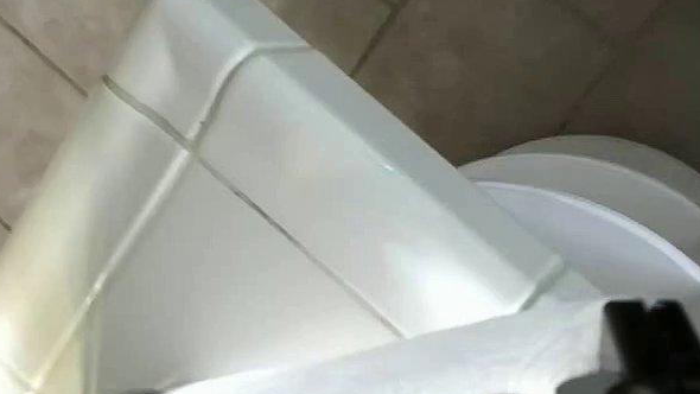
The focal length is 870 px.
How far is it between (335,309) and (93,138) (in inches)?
5.20

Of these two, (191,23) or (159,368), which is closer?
(191,23)

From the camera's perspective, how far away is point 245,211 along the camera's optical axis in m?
0.388

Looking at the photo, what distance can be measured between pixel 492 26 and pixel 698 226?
20.69 inches

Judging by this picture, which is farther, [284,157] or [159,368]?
[159,368]

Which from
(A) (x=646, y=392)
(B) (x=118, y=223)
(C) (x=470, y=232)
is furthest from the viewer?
(B) (x=118, y=223)

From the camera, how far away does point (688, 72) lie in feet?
3.841

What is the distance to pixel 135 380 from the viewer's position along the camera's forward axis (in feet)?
1.395

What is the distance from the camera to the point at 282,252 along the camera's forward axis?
15.11 inches

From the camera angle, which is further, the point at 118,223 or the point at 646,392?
the point at 118,223

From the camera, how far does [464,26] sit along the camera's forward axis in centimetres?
129.7

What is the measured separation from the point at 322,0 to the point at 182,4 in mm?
1028

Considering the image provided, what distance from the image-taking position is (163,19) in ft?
1.266

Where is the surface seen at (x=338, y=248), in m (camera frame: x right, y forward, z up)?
(-0.004, 0.372, -0.022)

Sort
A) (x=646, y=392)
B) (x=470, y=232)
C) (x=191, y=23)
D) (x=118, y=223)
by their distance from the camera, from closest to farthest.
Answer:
1. (x=646, y=392)
2. (x=470, y=232)
3. (x=191, y=23)
4. (x=118, y=223)

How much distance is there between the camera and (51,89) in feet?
5.322

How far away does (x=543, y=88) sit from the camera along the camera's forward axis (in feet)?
4.128

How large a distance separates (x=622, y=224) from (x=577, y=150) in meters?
0.355

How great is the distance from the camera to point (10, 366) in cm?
45.0

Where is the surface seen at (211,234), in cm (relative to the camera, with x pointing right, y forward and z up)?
(-6.0, 39.7, -1.7)

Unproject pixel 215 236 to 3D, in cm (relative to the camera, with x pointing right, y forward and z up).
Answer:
(-5.8, 39.6, -1.8)

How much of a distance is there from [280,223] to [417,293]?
67 mm

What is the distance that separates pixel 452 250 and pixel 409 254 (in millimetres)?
18
